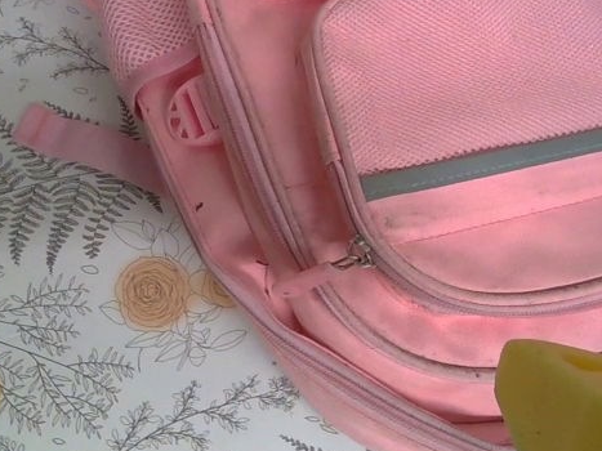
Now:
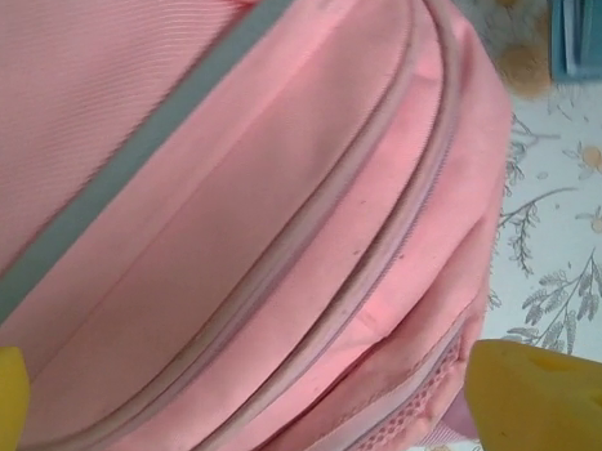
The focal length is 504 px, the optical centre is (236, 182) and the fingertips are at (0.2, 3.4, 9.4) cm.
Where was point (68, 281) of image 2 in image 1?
[499, 191]
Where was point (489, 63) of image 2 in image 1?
out of view
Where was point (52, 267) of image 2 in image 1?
[492, 175]
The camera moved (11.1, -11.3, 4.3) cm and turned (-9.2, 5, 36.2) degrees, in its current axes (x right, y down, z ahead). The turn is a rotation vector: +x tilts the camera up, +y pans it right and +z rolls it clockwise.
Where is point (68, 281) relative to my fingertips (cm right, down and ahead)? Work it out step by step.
In image 1: (499, 191)
Lens distortion: small
With the camera's turn undone = (499, 191) rotated by (9.2, -5, -36.2) degrees = (387, -28)
Shift in x = 387 - 68 = 319 px
Pixels from centre = 387 - 236 = 151 px
Depth = (focal length * move right - pixels from centre * move ahead) / shift = (504 * 11.1 - 151 * 4.3) / 319 = (5594.4 - 649.3) / 319 = 4945.1 / 319 = 15.5 cm
Right of the camera = (x - centre x) * depth / focal length = (68 - 236) * 15.5 / 504 = -5.2 cm
Down from the camera = (y - centre y) * depth / focal length = (281 - 182) * 15.5 / 504 = 3.0 cm
Offset = (right, down, depth) - fingertips = (-5.2, 3.0, 15.5) - (0.2, 3.4, 9.4) = (-5.4, -0.4, 6.1) cm
If I closed now, would that point be between the fingertips? no
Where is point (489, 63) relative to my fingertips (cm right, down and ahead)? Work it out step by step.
In image 1: out of view, so can't triangulate
Estimated depth ~ 21.1 cm
Right of the camera = (x - centre x) * depth / focal length = (489 - 236) * 21.1 / 504 = 10.6 cm
Down from the camera = (y - centre y) * depth / focal length = (63 - 182) * 21.1 / 504 = -5.0 cm
Offset = (right, down, depth) - fingertips = (10.6, -5.0, 21.1) - (0.2, 3.4, 9.4) = (10.4, -8.4, 11.7) cm
If I closed now, would that point be between the fingertips? no
